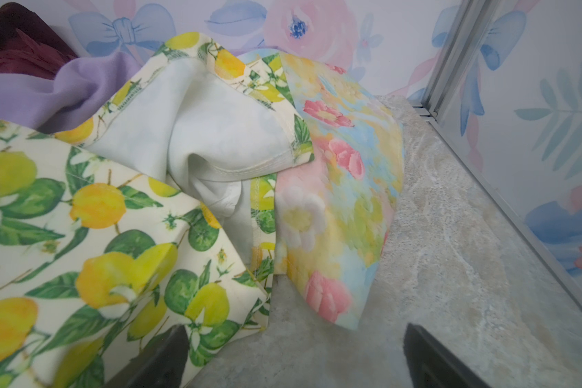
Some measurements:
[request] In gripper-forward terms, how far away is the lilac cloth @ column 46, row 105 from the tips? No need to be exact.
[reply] 0.12 m
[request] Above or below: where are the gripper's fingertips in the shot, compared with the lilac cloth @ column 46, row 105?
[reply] below
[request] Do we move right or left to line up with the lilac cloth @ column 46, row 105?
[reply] left
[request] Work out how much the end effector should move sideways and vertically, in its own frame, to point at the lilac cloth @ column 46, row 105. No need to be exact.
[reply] 0.18 m to the left, 0.07 m up
